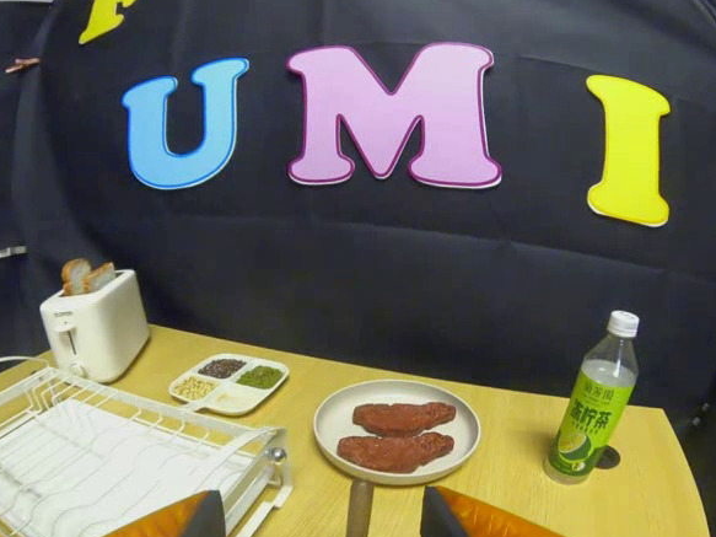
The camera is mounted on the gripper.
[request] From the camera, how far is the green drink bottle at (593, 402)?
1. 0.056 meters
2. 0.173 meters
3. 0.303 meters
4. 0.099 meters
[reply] 3. 0.303 meters
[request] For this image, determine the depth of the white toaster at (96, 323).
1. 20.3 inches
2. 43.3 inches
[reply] 1. 20.3 inches
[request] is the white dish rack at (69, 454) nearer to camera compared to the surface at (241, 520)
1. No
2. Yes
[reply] 1. No
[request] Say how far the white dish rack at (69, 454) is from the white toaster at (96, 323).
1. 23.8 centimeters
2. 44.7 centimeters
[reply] 1. 23.8 centimeters
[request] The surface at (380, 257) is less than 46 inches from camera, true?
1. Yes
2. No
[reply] 1. Yes
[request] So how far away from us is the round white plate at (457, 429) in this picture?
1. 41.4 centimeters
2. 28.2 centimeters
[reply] 1. 41.4 centimeters
